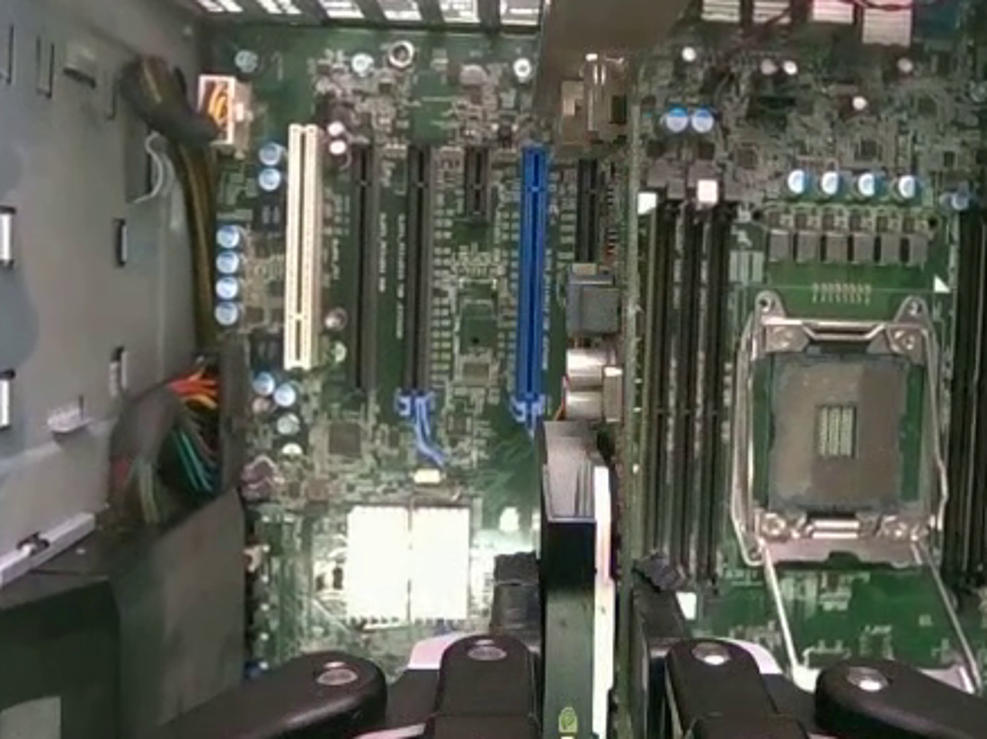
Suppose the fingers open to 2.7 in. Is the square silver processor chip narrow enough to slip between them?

yes

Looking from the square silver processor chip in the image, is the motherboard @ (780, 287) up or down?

up

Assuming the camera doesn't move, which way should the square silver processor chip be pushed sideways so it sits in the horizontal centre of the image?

left

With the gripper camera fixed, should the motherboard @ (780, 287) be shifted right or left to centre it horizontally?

left

